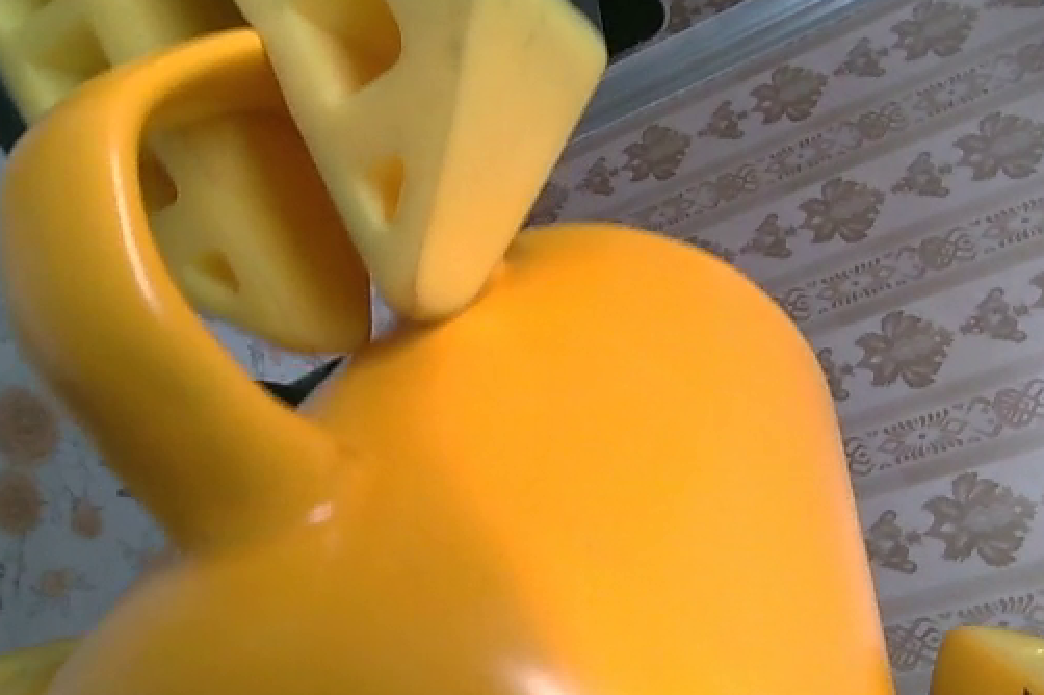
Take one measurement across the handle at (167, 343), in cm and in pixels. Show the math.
Actual size ≈ 3.8 cm
Edges: (122, 68), (200, 546)
Apparent size = √((200 - 122)² + (546 - 68)²) = 484 px
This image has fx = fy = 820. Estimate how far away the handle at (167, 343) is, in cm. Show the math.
Distance from the camera = focal length · actual size / apparent size = 820 · 3.8 / 484 = 6.4 cm
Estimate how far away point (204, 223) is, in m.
0.087
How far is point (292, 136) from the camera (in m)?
0.096
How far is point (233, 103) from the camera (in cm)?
8.4
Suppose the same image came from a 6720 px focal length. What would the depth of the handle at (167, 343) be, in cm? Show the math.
Distance from the camera = focal length · actual size / apparent size = 6720 · 3.8 / 484 = 52.8 cm
